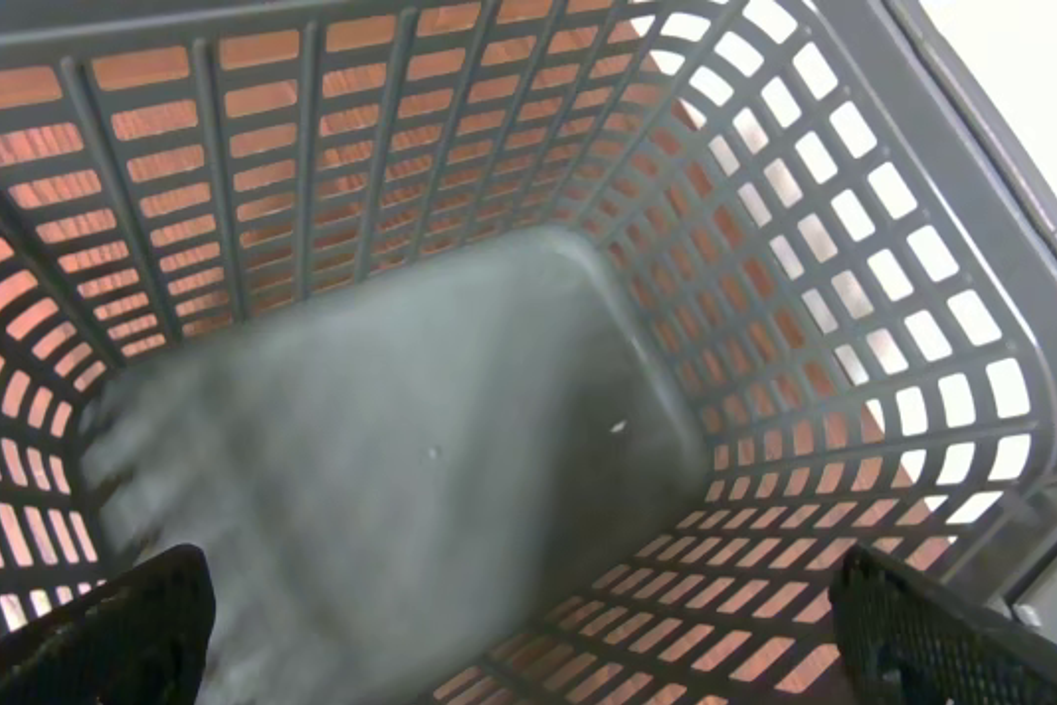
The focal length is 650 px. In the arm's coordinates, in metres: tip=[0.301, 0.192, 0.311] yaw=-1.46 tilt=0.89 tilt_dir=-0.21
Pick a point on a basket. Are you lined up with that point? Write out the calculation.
Basket: at (988, 397)
Where the gripper would land if lowered straight down: (316, 599)
Gap right in the picture: about 0.264 m
Gap up in the picture: about 0.087 m
Picture right, in the arm's axes = (cos(yaw), sin(yaw)) = (cos(-1.46), sin(-1.46)) = (0.111, -0.994)
Picture up, in the arm's axes = (-sin(yaw), cos(yaw)) = (0.994, 0.111)
Move = gap right * picture right + gap up * picture up = 0.264 * (0.111, -0.994) + 0.087 * (0.994, 0.111) = (0.116, -0.253) m
New position = tip + move = (0.301, 0.192) + (0.116, -0.253) = (0.417, -0.061) m
Distance to move = sqrt(0.116^2 + (-0.253)^2) = 0.278 m
Lined up (within 0.02 m)? 0.278 >= 0.02, so no
